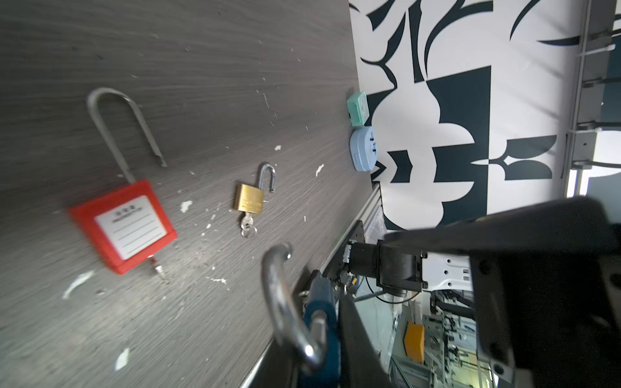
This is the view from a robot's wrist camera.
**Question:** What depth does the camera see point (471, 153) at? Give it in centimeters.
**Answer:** 57 centimeters.

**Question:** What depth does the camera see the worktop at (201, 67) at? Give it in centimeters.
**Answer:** 20 centimeters.

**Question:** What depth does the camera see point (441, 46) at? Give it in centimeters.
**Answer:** 52 centimeters.

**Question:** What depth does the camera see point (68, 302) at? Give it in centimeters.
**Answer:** 13 centimeters.

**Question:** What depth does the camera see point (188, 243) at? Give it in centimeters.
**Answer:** 19 centimeters.

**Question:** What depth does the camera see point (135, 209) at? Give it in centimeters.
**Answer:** 14 centimeters.

